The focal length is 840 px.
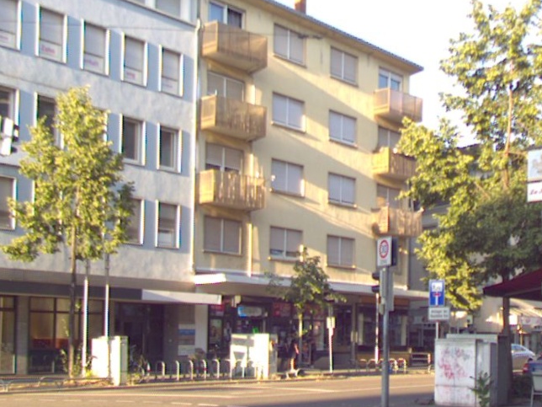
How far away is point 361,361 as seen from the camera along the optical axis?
138 ft

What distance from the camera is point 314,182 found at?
1614 inches

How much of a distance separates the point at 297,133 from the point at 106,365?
17.5 meters

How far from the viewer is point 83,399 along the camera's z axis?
22092mm

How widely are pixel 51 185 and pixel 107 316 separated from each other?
4585mm

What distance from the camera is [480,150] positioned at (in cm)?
2325

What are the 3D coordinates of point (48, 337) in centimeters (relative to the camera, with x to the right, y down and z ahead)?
(-904, 532, 3428)

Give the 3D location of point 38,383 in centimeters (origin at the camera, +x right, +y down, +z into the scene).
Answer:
(-796, 603, 2875)

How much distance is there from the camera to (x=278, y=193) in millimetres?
39280

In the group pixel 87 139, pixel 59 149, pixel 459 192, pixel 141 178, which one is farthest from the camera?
pixel 141 178

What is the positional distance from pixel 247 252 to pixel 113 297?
339 inches

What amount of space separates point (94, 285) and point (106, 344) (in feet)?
16.4

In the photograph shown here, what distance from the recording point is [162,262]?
1336 inches

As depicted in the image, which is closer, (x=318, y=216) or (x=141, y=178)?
(x=141, y=178)

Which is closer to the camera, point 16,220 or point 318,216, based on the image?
point 16,220

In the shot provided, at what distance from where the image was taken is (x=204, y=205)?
3541 cm

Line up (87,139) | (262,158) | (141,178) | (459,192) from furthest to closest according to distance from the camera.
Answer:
(262,158) > (141,178) > (87,139) > (459,192)

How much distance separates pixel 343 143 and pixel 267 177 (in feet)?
20.2

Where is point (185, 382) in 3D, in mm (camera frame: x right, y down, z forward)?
(-2933, 5971, 28525)

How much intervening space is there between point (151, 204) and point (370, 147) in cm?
1491

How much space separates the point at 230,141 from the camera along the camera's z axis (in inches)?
1466

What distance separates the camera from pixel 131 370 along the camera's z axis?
26.8 metres
